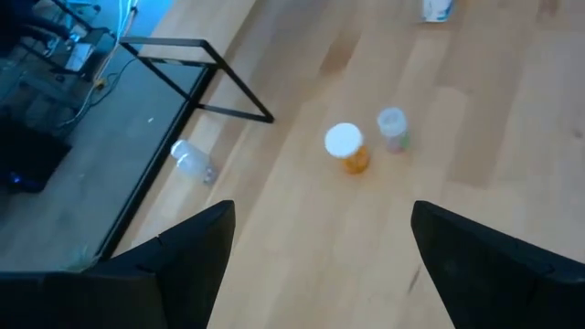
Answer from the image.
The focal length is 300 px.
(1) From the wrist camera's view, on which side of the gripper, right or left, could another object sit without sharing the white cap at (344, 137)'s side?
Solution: left
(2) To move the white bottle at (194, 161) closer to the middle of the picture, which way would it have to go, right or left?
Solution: right
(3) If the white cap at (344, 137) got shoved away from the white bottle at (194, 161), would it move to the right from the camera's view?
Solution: yes
